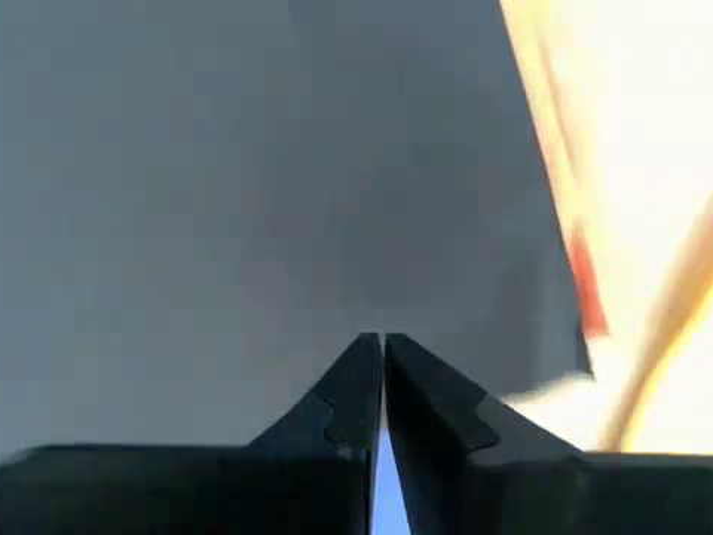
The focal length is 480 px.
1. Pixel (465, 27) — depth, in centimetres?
9.9cm.
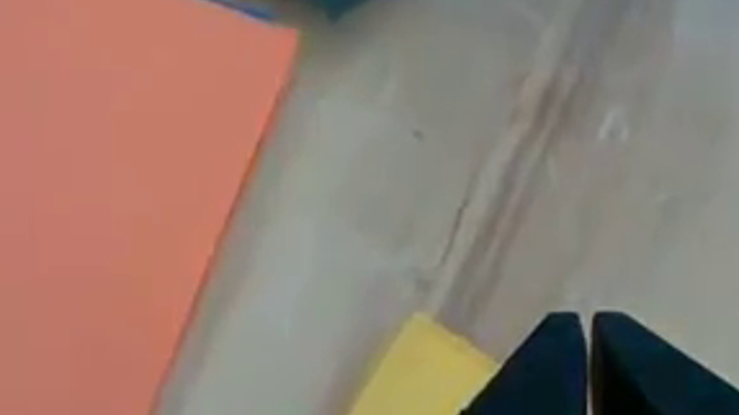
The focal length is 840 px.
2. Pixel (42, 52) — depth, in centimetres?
23.9cm.
